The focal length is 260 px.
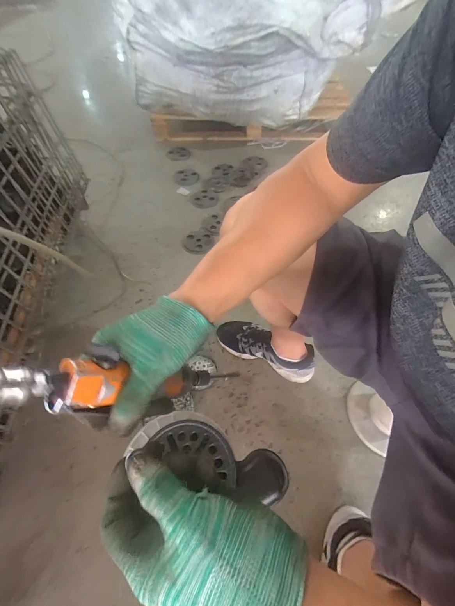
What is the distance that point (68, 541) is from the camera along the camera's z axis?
54.6 centimetres

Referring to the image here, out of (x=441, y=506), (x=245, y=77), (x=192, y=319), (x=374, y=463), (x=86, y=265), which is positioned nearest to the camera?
(x=192, y=319)

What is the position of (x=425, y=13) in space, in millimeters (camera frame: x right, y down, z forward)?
(144, -210, 191)

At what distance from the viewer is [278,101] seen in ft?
3.88

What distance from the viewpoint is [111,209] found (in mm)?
1094

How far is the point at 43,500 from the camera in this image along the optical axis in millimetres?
572

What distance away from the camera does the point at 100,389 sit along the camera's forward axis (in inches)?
8.25

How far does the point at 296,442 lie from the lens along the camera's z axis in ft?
2.17

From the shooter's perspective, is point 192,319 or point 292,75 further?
point 292,75

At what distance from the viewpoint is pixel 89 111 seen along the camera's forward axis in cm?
155.3

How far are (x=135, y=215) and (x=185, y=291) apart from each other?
0.97m

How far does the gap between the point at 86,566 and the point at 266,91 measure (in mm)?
1625

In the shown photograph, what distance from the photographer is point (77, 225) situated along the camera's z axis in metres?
1.03

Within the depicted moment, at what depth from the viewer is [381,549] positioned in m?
0.32

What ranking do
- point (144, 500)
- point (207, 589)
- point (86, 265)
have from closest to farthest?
point (207, 589) < point (144, 500) < point (86, 265)

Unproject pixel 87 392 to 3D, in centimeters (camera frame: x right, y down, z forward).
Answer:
(-10.8, 6.9, 20.3)

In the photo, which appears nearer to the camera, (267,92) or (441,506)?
(441,506)

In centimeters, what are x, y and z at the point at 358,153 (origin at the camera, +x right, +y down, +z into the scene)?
(12.7, -14.5, 25.5)

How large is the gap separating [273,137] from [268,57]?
42.3cm

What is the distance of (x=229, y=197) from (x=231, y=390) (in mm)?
815

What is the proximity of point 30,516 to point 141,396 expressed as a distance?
2.027 ft

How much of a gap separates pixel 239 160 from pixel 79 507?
146.8 cm

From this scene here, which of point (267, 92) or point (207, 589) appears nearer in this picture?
point (207, 589)
